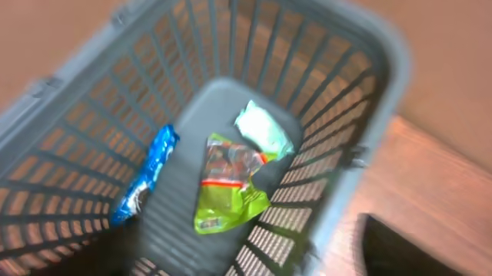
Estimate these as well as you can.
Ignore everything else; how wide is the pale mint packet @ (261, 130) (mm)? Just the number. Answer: 61
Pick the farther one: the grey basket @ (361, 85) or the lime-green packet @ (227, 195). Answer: lime-green packet
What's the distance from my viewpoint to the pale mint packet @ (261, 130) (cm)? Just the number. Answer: 46.2
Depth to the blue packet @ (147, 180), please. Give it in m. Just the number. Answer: 0.410
